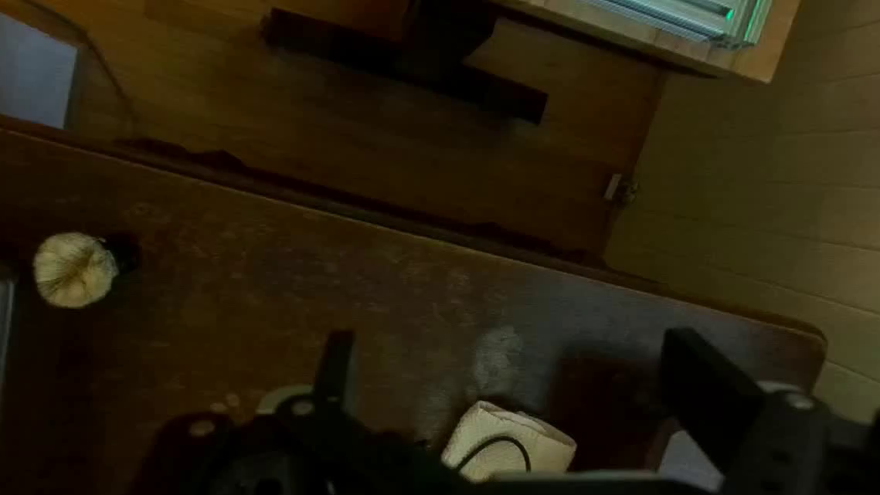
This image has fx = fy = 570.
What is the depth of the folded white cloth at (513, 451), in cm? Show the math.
True size ≈ 12.8 cm
Edge pixels: (452, 432), (567, 468)
Size in pixels = √((567 - 452)² + (468 - 432)²) = 121 px
Distance = focal length × true size / size in pixels = 570 × 12.8 / 121 = 60.3 cm
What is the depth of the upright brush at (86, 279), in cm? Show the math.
True size ≈ 5.2 cm
Edge pixels: (86, 235), (86, 304)
Size in pixels = 304 - 235 = 69 px
Distance = focal length × true size / size in pixels = 570 × 5.2 / 69 = 43.0 cm
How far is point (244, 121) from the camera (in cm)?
137.8
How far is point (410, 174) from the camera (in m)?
1.455
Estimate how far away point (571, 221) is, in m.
1.537
